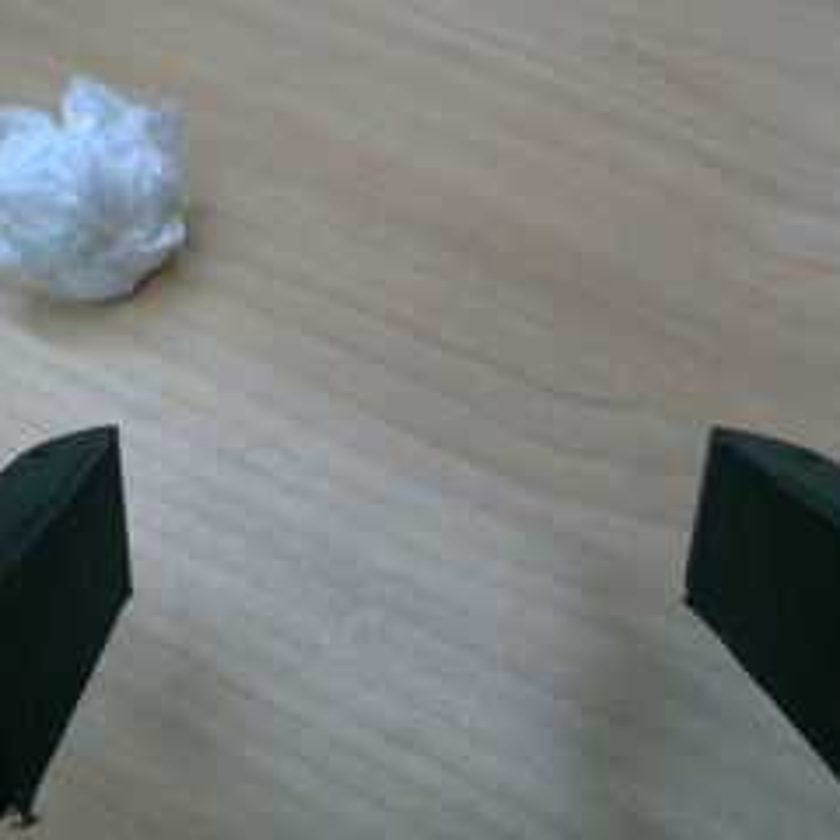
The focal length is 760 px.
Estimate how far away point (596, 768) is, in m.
0.108
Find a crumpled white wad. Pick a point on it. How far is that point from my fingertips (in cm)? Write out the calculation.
Where the fingertips would meet: at (401, 463), depth ≈ 11.2 cm
Crumpled white wad: at (71, 190), depth ≈ 12.4 cm
Ahead = object depth − fingertip depth = 12.4 − 11.2 = 1.2 cm
Right of the fingertips ≈ -5.3 cm
Down from the fingertips ≈ -4.4 cm
Total distance = √(ahead² + right² + down²) = √(1.2² + (-5.3)² + (-4.4)²) = 7.0 cm
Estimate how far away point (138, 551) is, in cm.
12.3
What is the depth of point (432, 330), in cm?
14.2
